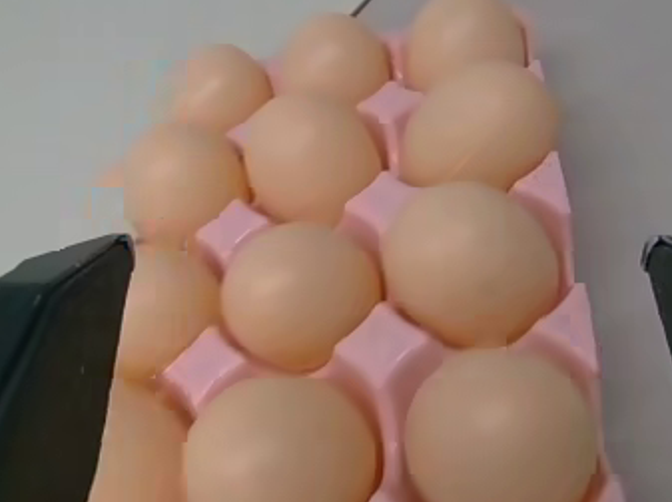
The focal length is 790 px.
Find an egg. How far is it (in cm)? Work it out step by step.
Position in the image: (449, 279)
Opposite edges: (414, 319), (524, 209)
Size in the image = sqrt((524 - 414)**2 + (319 - 209)**2) = 156 px
Physical size ~ 4.0 cm
Distance from the camera = focal length * physical size / size in the image = 790 * 4.0 / 156 = 20.3 cm
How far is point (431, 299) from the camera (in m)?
0.19
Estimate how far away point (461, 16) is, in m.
0.26
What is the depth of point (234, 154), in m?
0.26
